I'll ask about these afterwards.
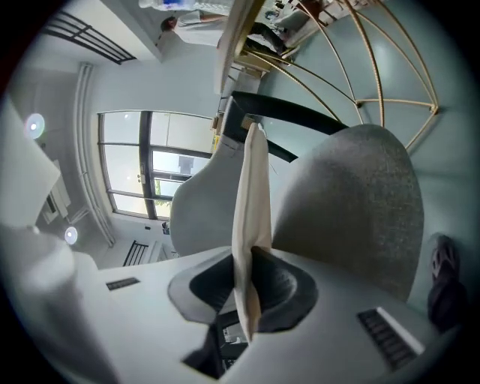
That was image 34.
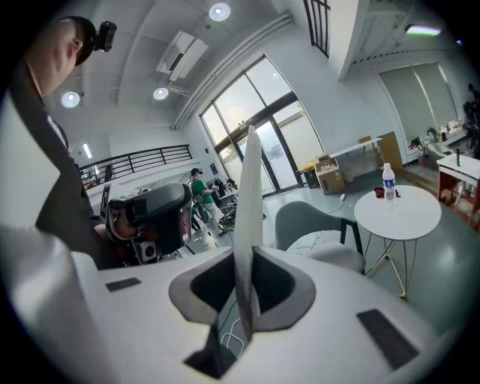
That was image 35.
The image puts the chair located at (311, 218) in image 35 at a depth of 689 millimetres.
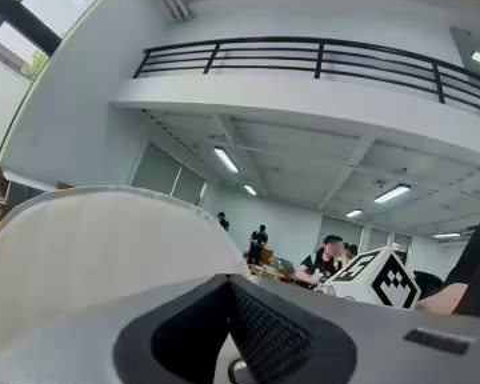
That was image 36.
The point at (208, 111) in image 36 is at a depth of 2332 millimetres.
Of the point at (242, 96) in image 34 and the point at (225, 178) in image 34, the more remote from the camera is the point at (225, 178) in image 34.
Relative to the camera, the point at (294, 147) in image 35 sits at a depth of 2941 millimetres.
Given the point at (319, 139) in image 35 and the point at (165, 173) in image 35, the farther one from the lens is the point at (165, 173) in image 35.
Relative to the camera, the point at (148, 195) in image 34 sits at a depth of 2863 millimetres.
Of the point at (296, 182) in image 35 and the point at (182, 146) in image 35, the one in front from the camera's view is the point at (296, 182) in image 35.
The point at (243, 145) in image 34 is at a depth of 251 millimetres.
